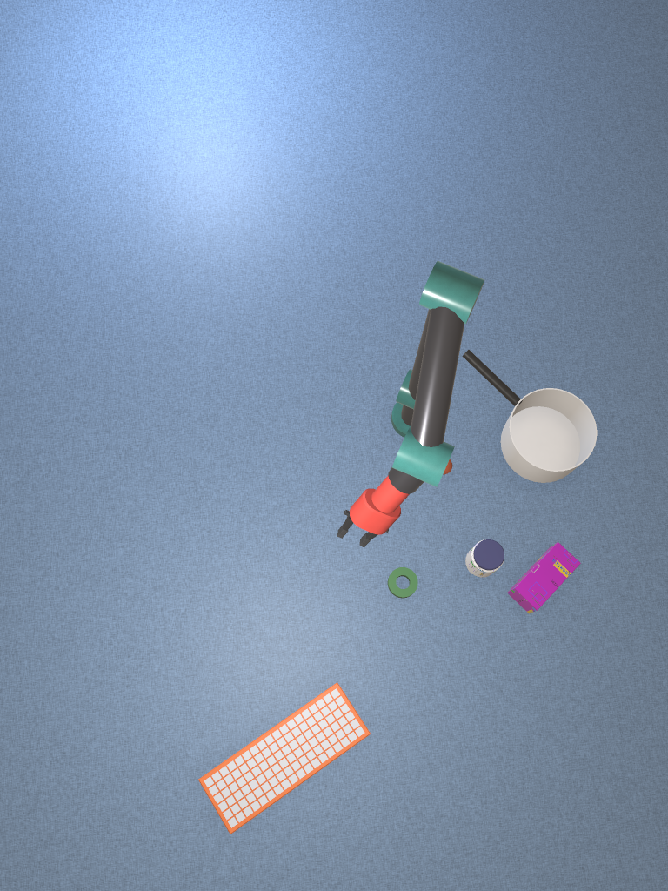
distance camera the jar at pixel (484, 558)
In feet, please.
6.1 ft
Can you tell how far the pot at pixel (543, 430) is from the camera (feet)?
6.7 ft
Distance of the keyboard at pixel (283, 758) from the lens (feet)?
6.0 ft
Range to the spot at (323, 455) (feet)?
6.6 ft
